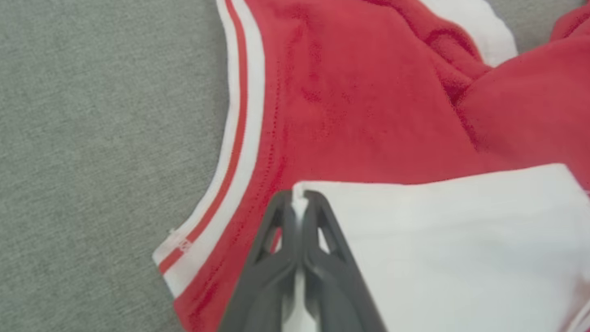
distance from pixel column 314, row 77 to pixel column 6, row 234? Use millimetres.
About 134 mm
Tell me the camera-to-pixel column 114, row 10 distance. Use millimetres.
About 189 mm
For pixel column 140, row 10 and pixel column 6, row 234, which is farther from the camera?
Pixel column 140, row 10
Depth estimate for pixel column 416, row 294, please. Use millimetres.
About 128 mm
